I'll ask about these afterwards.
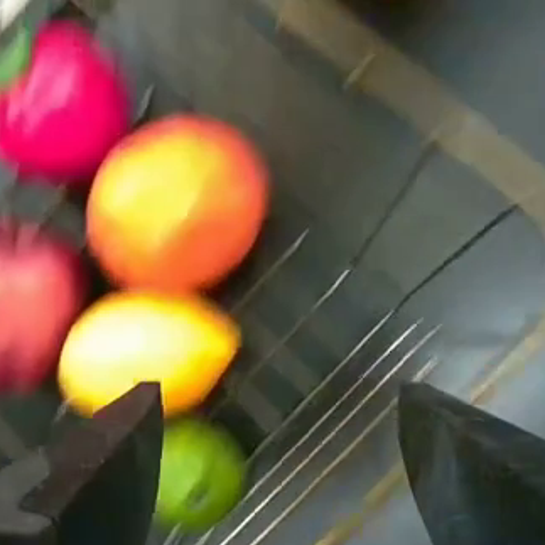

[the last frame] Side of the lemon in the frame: left.
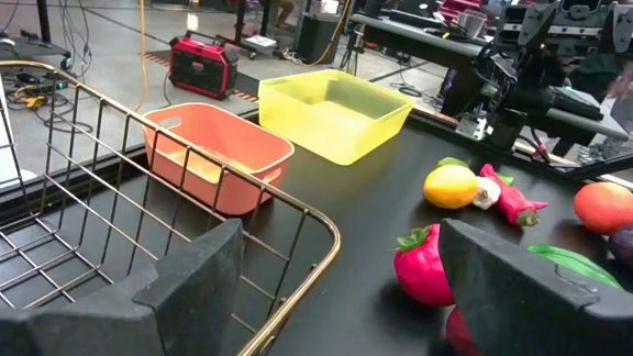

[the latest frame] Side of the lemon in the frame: right.
